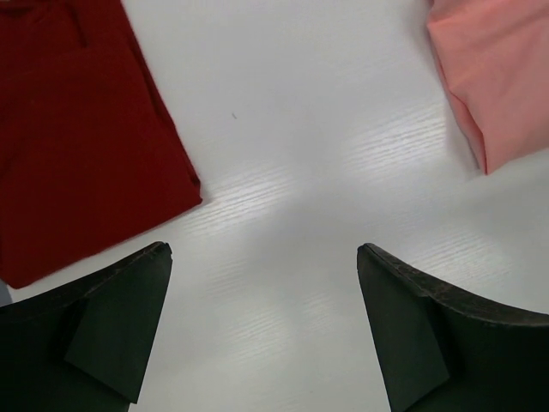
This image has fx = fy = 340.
The dark red t-shirt @ (77, 146), left or right of the fingertips, and how much in inches? -> Left 7.0 inches
Measure the gap from the fingertips to the salmon-pink t-shirt @ (503, 77). (in inches) -> 12.0 inches
how far do the fingers have to go forward to get to the dark red t-shirt @ (77, 146)
(in inches) -> 6.3 inches
